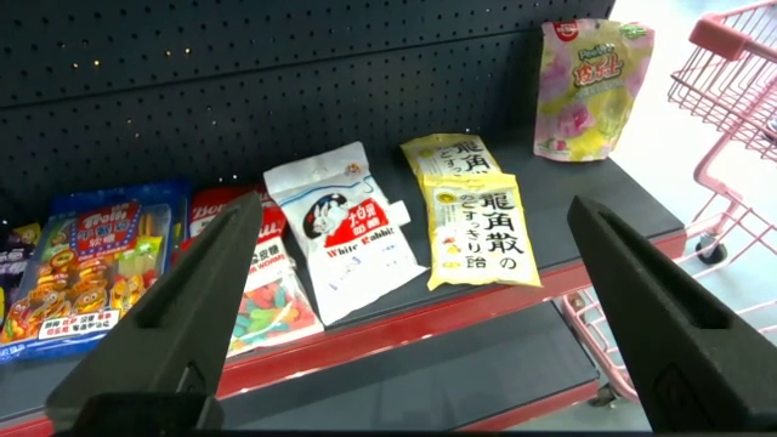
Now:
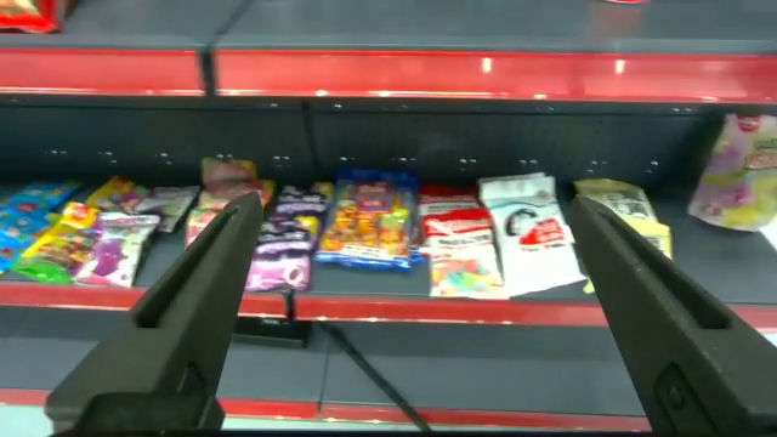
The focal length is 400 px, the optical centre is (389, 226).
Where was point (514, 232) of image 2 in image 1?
[316, 231]
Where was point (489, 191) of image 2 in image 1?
[277, 181]
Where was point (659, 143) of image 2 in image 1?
[481, 75]
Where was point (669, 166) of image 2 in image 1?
[502, 103]
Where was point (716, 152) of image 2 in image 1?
[543, 73]
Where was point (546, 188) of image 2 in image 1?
[357, 159]
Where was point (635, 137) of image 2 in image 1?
[452, 73]
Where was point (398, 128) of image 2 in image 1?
[118, 118]
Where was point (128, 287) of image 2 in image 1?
out of view
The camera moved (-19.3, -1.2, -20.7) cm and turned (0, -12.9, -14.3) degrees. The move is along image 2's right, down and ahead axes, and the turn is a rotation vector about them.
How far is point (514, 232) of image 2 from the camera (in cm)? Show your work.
In image 1: (316, 231)
Lens distortion: small
Corrected for the turn = (316, 231) rotated by (0, 12.9, 14.3) degrees = (407, 224)
Disparity in x = 407 - 514 = -107 px
Pixels from centre = 407 - 389 = 18 px
Depth = (focal length * move right - pixels from centre * move ahead) / disparity = (400 * (-19.3) - 18 * (-20.7)) / (-107) = (-7720 - (-372.6)) / (-107) = -7347.4 / (-107) = 68.7 cm
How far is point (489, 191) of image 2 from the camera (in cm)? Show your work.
In image 1: (277, 181)
Lens distortion: small
Corrected for the turn = (277, 181) rotated by (0, 12.9, 14.3) degrees = (383, 168)
Disparity in x = 383 - 489 = -106 px
Pixels from centre = 383 - 389 = -6 px
Depth = (focal length * move right - pixels from centre * move ahead) / disparity = (400 * (-19.3) - (-6) * (-20.7)) / (-106) = (-7720 - 124.2) / (-106) = -7844.2 / (-106) = 74.0 cm
